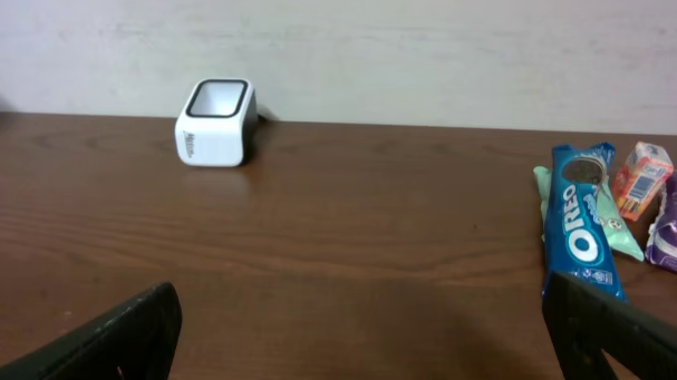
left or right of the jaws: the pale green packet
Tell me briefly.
right
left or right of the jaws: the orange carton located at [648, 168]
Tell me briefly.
right
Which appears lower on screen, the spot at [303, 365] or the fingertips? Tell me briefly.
In the 2D image, the spot at [303, 365] appears lower than the fingertips.
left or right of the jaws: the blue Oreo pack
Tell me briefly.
right
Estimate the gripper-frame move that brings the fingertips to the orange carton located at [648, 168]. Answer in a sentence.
Move the gripper 305 mm right, 75 mm down and 274 mm forward.
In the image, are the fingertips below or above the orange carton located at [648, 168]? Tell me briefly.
The fingertips appear below the orange carton located at [648, 168] in the image.
